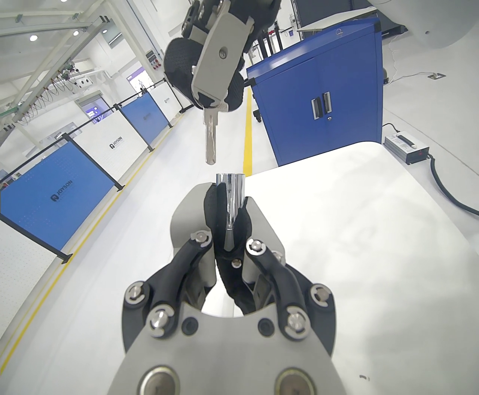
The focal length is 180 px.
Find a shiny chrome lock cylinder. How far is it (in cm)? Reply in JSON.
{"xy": [231, 190], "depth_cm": 11.3}
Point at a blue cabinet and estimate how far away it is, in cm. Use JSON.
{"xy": [318, 98], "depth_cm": 92.0}
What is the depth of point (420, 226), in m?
0.295
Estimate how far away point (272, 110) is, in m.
0.979
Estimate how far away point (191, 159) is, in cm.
274.2
